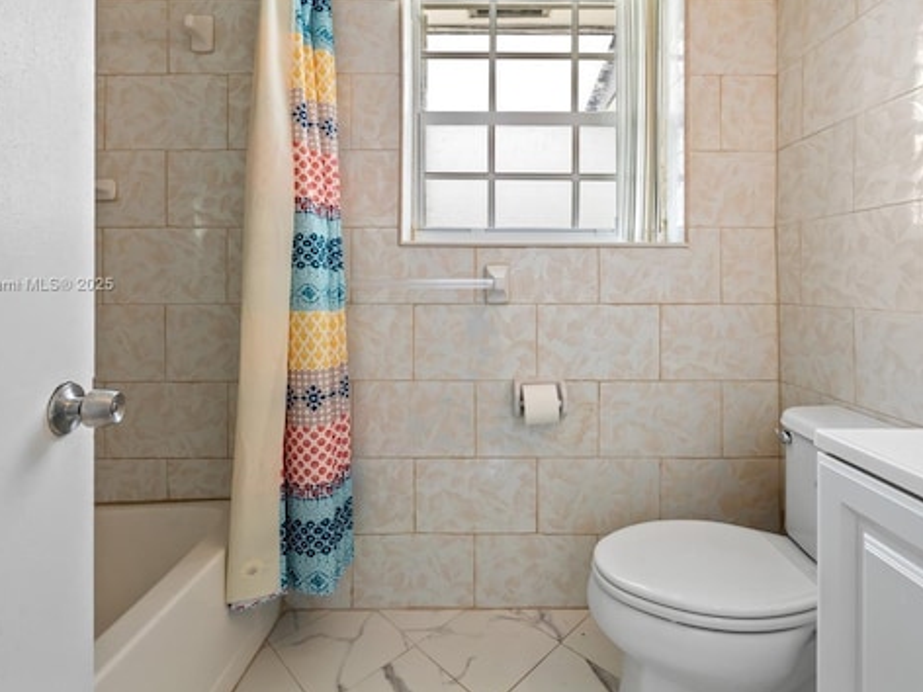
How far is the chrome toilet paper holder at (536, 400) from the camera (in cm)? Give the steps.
Edge pixels: (513, 402), (565, 402)
True size ≈ 14.9 cm
Size in the image = 565 - 513 = 52 px
Focal length ≈ 540 px
Depth = focal length * true size / size in the image = 540 * 14.9 / 52 = 154.7 cm
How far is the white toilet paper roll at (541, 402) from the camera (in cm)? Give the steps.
Edge pixels: (541, 383), (541, 425)
True size ≈ 11.7 cm
Size in the image = 425 - 383 = 42 px
Depth = focal length * true size / size in the image = 540 * 11.7 / 42 = 150.4 cm
